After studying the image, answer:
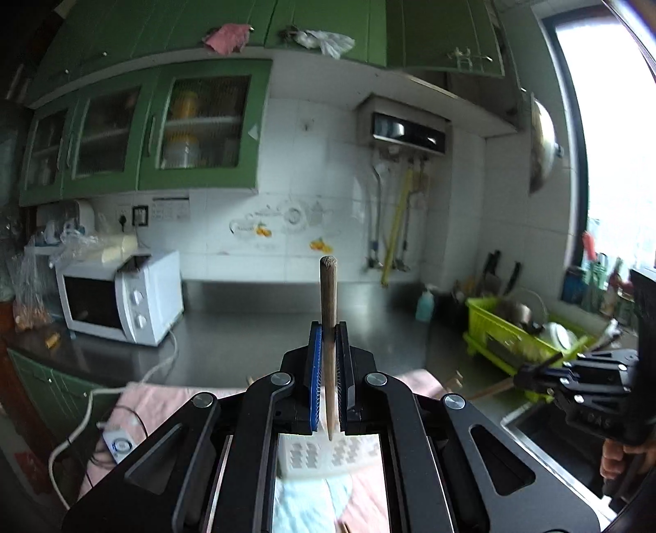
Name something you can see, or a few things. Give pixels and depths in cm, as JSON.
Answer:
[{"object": "white perforated utensil holder", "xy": [324, 455], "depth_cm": 29.0}, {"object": "wooden chopstick", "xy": [329, 312], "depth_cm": 11.9}]

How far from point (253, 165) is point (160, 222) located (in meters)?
0.547

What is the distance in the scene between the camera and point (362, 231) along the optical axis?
109.2 cm

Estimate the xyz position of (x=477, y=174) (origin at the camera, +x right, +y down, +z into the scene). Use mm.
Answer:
(698, -432, 998)

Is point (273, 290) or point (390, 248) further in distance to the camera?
point (390, 248)

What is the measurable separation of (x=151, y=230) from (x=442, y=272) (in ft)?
4.165

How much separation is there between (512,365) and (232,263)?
1.068 metres

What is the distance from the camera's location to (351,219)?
1.068 metres

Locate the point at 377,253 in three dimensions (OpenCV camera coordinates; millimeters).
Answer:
(209, -52, 1118)

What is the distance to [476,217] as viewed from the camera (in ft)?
3.426

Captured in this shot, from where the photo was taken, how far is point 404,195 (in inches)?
41.14

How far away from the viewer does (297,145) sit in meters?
0.941

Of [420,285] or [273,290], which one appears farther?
[420,285]

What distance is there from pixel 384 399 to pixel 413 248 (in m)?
1.157

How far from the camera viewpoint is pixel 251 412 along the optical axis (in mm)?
62

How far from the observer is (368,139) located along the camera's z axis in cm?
86.9

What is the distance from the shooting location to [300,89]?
2.530 ft
